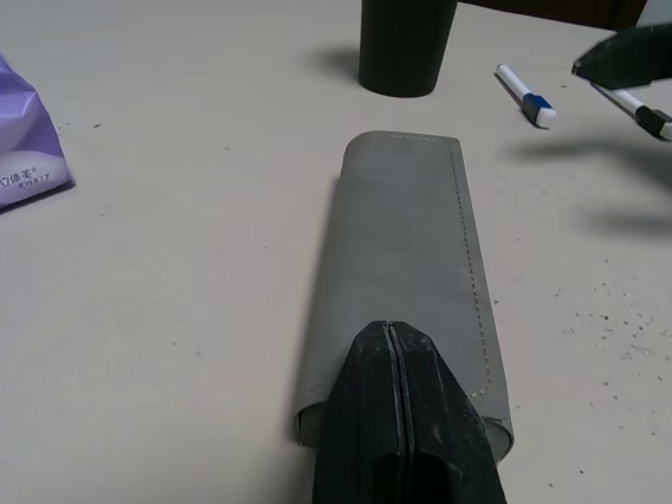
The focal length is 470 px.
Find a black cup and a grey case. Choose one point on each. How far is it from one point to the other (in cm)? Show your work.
Black cup: pixel (405, 32), depth ≈ 30.6 cm
Grey case: pixel (402, 260), depth ≈ 15.5 cm
Offset across the image ≈ 16.2 cm
Depth offset = 30.6 - 15.5 = 15.1 cm
Distance = √(offset across the image² + depth offset²) = √(16.2² + 15.1²) = 22.1 cm
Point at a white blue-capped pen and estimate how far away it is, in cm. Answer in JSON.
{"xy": [534, 105], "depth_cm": 31.8}
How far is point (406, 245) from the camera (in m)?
0.161
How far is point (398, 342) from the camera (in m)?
0.105
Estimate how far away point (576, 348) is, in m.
0.170
